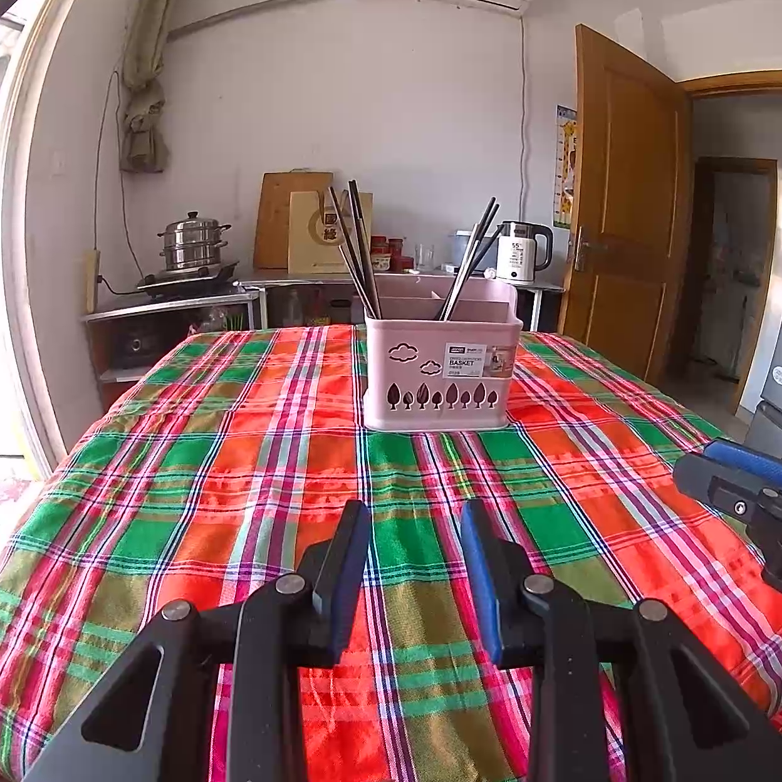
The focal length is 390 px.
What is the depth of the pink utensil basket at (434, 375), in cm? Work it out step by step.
Real size ~ 14.0 cm
Edge pixels: (367, 351), (515, 356)
Size in pixels = sqrt((515 - 367)**2 + (356 - 351)**2) = 148 px
Distance = focal length * real size / size in pixels = 390 * 14.0 / 148 = 36.9 cm
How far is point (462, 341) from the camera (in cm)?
34.7
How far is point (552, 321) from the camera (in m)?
1.490
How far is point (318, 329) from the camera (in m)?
0.676
